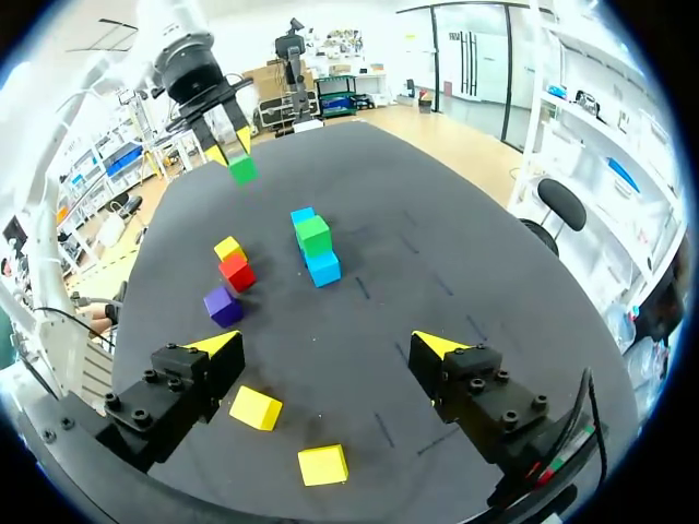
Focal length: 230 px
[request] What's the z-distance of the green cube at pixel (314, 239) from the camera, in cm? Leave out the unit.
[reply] 23.4
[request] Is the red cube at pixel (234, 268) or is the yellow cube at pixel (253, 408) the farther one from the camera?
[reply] red cube
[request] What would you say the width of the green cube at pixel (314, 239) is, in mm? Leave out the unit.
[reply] 32
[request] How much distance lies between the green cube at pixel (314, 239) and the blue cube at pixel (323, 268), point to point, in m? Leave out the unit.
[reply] 0.032
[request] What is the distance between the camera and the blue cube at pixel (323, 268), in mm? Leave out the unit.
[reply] 241
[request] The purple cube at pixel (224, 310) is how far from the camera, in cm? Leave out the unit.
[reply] 21.8
